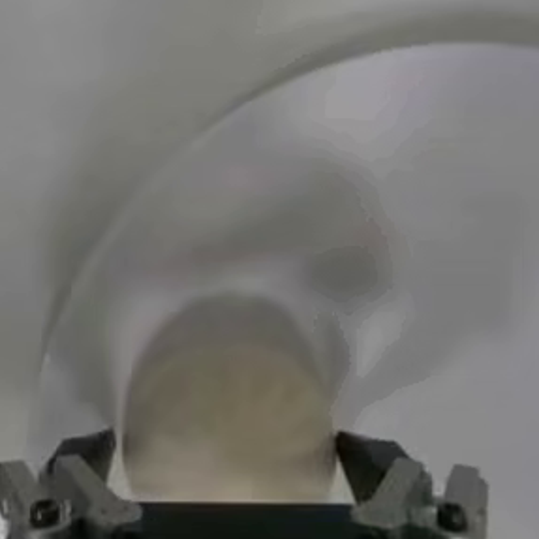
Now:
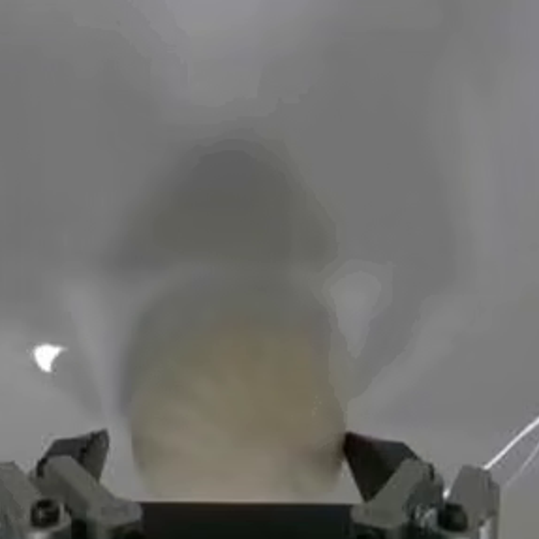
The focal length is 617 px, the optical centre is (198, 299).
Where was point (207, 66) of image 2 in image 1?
[452, 355]
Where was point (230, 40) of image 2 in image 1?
[480, 338]
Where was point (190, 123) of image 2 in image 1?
[422, 399]
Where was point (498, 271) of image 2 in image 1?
out of view
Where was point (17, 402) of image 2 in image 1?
out of view
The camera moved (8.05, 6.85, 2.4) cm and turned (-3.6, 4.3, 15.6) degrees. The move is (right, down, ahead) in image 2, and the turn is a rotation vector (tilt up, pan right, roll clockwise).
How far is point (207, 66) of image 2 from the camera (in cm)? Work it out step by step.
Same point in image 1: (452, 355)
Lens distortion: small
Without the rotation = (452, 355) rotated by (3.6, -4.3, -15.6) degrees = (400, 253)
Parallax in x = 400 - 207 = 193 px
Pixels from centre = 400 - 198 = 202 px
Depth = (focal length × move right - pixels from centre × move ahead) / parallax = (617 × 8.05 - 202 × 2.4) / 193 = (4966.85 - 484.8) / 193 = 4482.05 / 193 = 23.2 cm
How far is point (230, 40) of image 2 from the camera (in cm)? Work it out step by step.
Same point in image 1: (480, 338)
Lens distortion: small
Without the rotation = (480, 338) rotated by (3.6, -4.3, -15.6) degrees = (422, 230)
Parallax in x = 422 - 230 = 192 px
Pixels from centre = 422 - 198 = 224 px
Depth = (focal length × move right - pixels from centre × move ahead) / parallax = (617 × 8.05 - 224 × 2.4) / 192 = (4966.85 - 537.6) / 192 = 4429.25 / 192 = 23.1 cm
